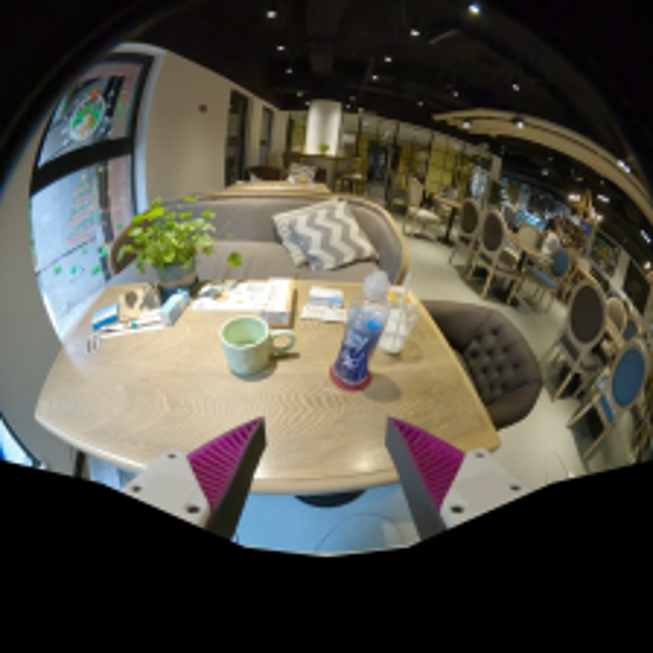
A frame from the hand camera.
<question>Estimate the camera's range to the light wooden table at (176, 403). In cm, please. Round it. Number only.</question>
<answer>42</answer>
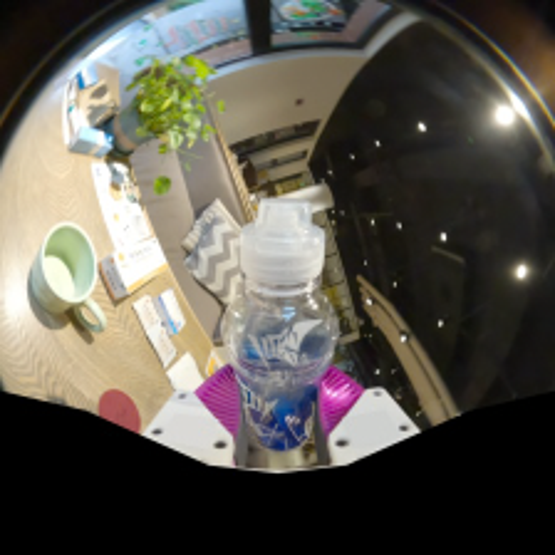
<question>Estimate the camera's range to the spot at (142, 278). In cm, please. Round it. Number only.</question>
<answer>34</answer>
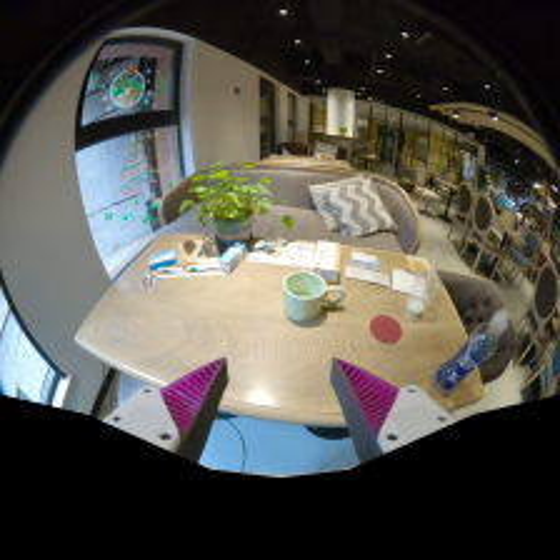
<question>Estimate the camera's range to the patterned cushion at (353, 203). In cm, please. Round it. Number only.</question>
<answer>133</answer>
